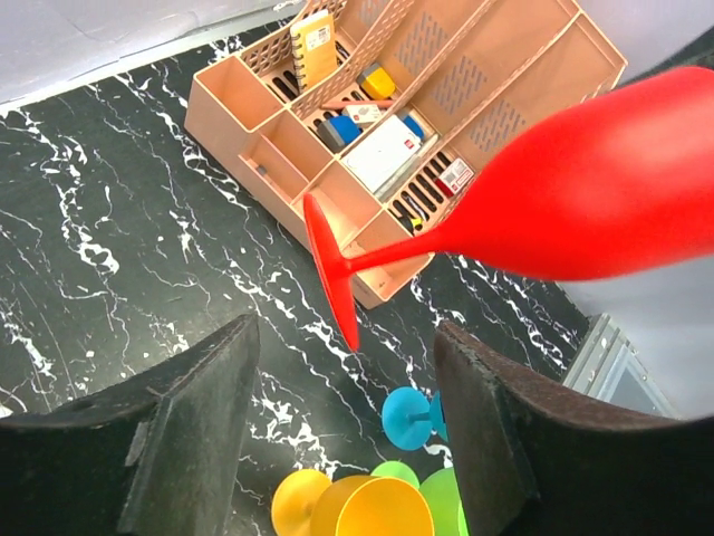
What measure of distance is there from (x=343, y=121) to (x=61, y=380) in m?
0.454

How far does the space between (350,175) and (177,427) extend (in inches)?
17.71

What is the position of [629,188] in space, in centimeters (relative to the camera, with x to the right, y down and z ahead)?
(10.3, -3.0, 15.8)

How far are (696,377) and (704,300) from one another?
162 mm

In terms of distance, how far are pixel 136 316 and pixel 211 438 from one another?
1.261 ft

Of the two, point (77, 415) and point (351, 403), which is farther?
point (351, 403)

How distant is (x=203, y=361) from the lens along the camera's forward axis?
0.100 meters

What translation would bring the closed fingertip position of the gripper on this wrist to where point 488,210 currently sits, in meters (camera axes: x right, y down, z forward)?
(0.060, -0.044, 0.032)

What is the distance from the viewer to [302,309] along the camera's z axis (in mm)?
523

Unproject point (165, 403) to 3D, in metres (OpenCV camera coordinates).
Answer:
(-0.033, 0.024, 0.078)

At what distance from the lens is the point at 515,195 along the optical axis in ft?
0.571

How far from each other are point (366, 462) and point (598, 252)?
1.334 feet

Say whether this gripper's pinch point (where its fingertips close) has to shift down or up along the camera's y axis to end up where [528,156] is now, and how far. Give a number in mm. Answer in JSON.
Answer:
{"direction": "up", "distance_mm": 65}

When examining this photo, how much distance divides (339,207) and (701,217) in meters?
0.426

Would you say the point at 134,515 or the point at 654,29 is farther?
the point at 654,29

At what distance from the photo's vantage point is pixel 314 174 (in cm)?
54.3

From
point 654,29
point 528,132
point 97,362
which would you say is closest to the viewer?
point 528,132

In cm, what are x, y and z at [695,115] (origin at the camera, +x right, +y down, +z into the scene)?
(12.6, -5.6, 15.6)

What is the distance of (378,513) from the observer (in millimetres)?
372

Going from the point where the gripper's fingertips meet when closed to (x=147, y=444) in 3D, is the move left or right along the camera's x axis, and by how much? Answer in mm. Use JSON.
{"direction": "left", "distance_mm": 31}

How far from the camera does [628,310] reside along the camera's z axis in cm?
74.8

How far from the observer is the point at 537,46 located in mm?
536

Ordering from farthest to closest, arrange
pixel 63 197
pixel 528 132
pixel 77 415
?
pixel 63 197 → pixel 528 132 → pixel 77 415

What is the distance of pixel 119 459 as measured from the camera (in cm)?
6.2

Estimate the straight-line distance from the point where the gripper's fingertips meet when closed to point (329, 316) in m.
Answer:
0.389

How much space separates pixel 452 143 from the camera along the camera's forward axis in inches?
27.70
